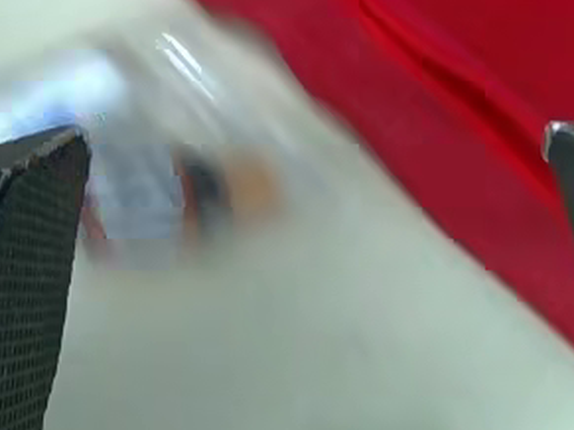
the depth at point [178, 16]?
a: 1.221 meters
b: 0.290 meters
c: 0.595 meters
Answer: b
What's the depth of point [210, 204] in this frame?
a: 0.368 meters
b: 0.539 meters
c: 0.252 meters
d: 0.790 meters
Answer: c
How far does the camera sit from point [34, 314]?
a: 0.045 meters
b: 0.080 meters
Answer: b
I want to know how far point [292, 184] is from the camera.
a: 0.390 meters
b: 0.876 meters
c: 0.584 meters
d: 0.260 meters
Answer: d
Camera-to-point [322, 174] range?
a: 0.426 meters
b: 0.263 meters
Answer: b
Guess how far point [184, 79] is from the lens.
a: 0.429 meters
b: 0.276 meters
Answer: b
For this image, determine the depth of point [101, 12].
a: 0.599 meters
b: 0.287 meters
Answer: b
